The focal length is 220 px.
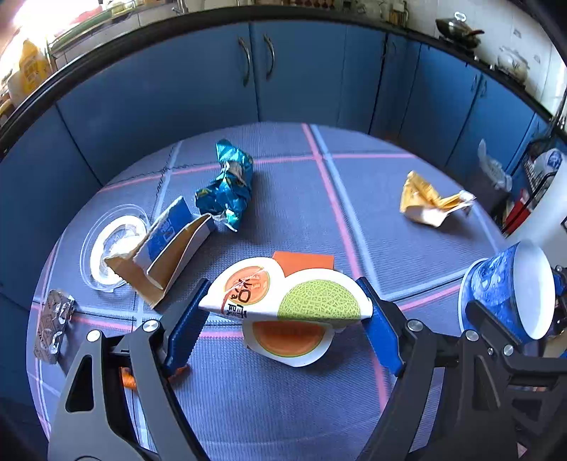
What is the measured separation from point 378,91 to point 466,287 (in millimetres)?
1042

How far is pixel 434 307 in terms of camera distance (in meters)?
0.13

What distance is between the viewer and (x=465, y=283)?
0.438ft

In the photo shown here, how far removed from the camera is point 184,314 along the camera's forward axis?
0.08 meters

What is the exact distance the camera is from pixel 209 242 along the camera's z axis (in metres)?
0.16

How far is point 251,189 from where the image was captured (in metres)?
0.18

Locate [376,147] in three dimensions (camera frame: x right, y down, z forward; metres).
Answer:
(0.111, -0.096, 0.231)

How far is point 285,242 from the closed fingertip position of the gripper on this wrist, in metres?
0.04

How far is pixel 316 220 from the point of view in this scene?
174 millimetres

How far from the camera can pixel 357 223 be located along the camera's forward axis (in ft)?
0.56

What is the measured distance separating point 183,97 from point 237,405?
42.5 cm

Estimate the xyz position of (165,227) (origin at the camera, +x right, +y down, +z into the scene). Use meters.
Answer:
(-0.088, -0.001, 0.147)

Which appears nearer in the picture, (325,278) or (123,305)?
(325,278)

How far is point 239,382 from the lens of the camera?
107 millimetres

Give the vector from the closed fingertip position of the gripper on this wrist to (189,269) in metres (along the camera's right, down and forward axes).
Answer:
(-0.069, -0.004, 0.020)

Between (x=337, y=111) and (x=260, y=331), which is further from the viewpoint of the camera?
(x=337, y=111)

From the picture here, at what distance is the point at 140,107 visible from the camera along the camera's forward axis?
0.855 feet

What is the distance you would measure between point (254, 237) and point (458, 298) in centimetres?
17.5

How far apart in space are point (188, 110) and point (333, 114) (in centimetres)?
54.7

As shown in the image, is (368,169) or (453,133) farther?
(453,133)

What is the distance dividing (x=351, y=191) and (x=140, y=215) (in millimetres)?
203

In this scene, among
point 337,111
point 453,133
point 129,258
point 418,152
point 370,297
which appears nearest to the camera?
point 370,297

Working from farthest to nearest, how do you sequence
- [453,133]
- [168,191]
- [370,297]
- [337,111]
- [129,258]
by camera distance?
[453,133] → [337,111] → [168,191] → [129,258] → [370,297]

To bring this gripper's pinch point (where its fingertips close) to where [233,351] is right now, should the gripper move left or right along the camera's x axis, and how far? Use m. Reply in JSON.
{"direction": "left", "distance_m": 0.030}

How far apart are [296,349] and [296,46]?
57.9 centimetres

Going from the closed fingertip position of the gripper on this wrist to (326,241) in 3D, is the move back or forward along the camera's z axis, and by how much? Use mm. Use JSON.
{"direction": "forward", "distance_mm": 32}

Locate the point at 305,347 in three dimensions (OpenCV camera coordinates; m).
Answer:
(0.012, 0.061, 0.100)
